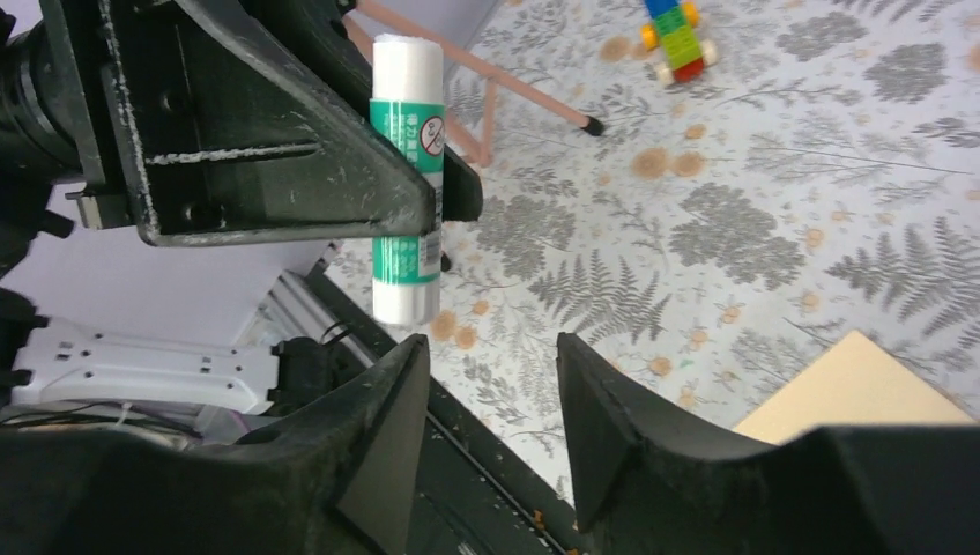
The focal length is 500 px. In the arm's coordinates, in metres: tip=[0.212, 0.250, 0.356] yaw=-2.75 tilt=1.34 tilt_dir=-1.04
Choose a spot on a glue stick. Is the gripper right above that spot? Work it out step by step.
Glue stick: at (406, 97)
Where the gripper would land: (707, 448)
Offset right in the image: about 0.009 m (measured parallel to the ground, though from here the point appears left of the landing spot)
Offset up in the image: about 0.046 m
Image right, in the arm's axes = (cos(yaw), sin(yaw)) = (cos(-2.75), sin(-2.75)) = (-0.924, -0.382)
Image up, in the arm's axes = (-sin(yaw), cos(yaw)) = (0.382, -0.924)
Move = offset right * image right + offset up * image up = 0.009 * (-0.924, -0.382) + 0.046 * (0.382, -0.924) = (0.009, -0.046) m
Target = tip + move = (0.212, 0.250) + (0.009, -0.046) = (0.221, 0.204) m
Length of the move = sqrt(0.009^2 + (-0.046)^2) = 0.047 m
Lined up (within 0.02 m)? 0.047 >= 0.02, so no
